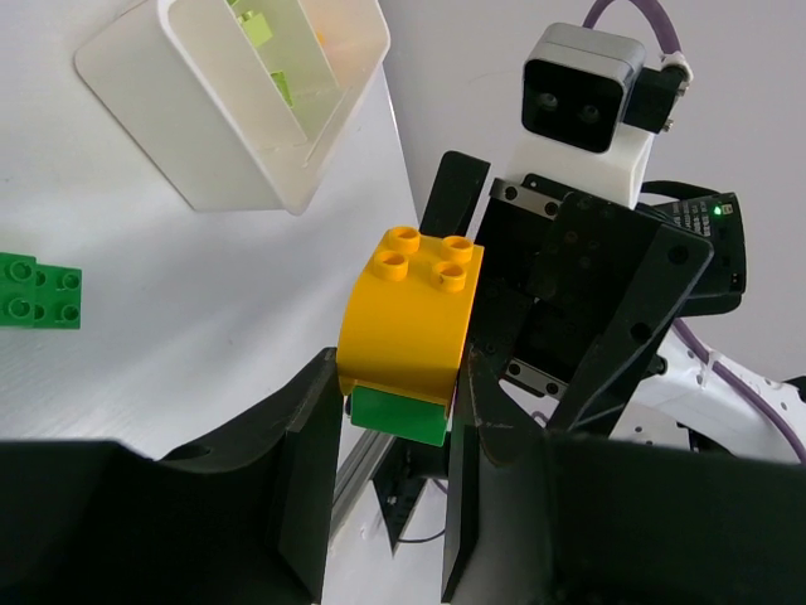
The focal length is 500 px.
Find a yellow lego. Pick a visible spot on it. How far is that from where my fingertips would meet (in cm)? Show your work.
Where the fingertips would meet: at (382, 362), depth ≈ 14.9 cm
Yellow lego: at (407, 318), depth ≈ 12.7 cm
Ahead = object depth − fingertip depth = 12.7 − 14.9 = -2.2 cm
Right of the fingertips ≈ 0.7 cm
Down from the fingertips ≈ -1.4 cm
Total distance = √(ahead² + right² + down²) = √((-2.2)² + 0.7² + (-1.4)²) = 2.7 cm
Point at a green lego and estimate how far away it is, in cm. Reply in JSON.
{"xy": [384, 412], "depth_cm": 13.7}
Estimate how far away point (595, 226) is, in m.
0.207
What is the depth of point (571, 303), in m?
0.219
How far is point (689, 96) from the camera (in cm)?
61.3
